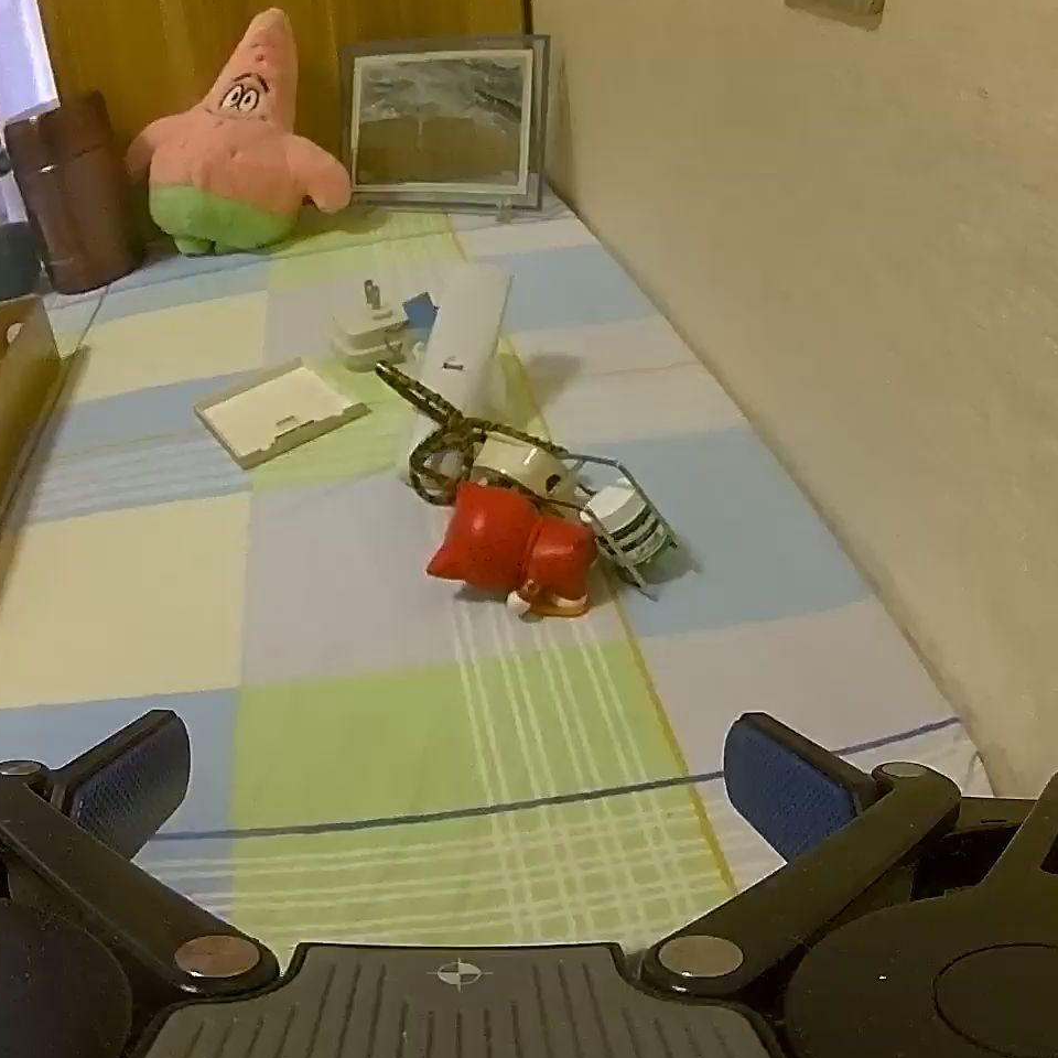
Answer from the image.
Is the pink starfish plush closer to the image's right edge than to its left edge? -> no
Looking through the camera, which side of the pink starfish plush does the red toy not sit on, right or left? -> left
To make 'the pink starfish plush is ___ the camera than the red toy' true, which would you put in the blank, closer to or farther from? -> farther from
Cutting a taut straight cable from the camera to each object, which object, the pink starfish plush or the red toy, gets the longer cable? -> the pink starfish plush
